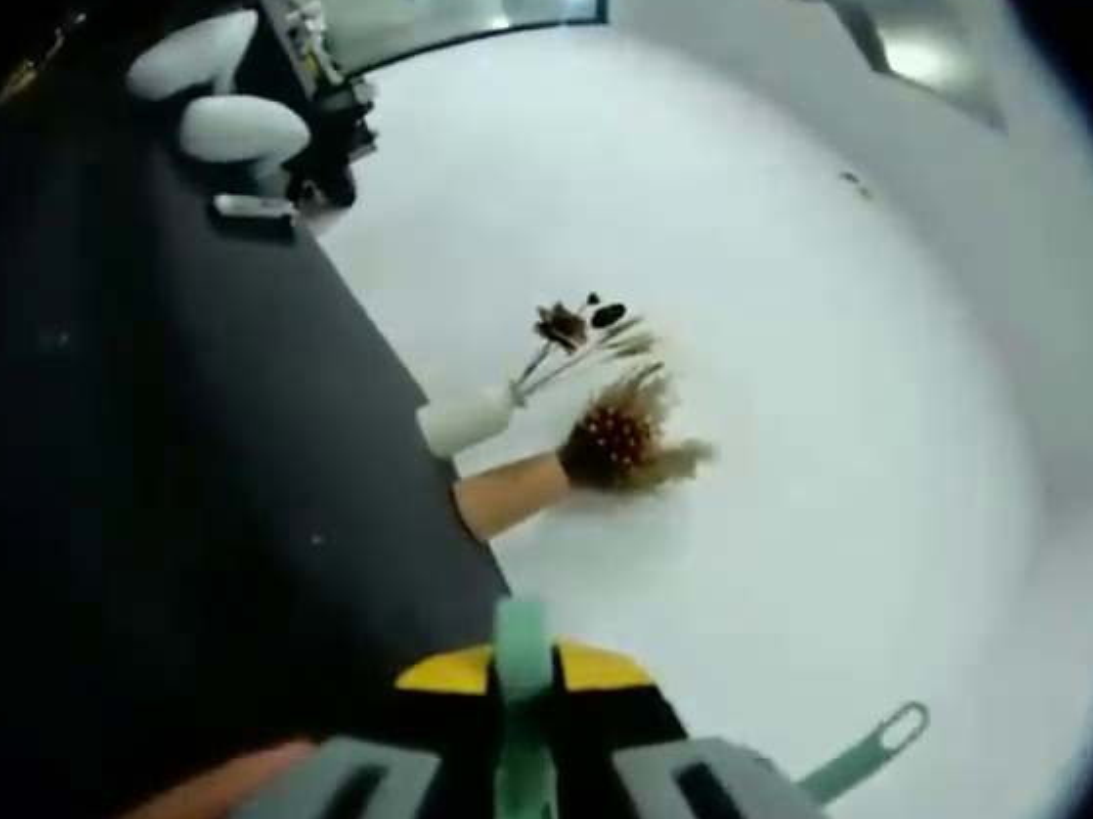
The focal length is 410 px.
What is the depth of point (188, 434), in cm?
9.2
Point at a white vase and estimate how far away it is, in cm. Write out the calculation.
Position in the image: (458, 421)
Edges: (460, 393), (484, 440)
Size in pixels = sqrt((484 - 460)**2 + (440 - 393)**2) = 53 px
Real size ~ 6.8 cm
Distance from the camera = focal length * real size / size in pixels = 410 * 6.8 / 53 = 52.6 cm
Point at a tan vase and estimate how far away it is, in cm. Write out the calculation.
Position in the image: (497, 499)
Edges: (500, 468), (525, 519)
Size in pixels = sqrt((525 - 500)**2 + (519 - 468)**2) = 57 px
Real size ~ 7.1 cm
Distance from the camera = focal length * real size / size in pixels = 410 * 7.1 / 57 = 51.1 cm
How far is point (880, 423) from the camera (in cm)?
62.7
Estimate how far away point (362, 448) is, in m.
0.26
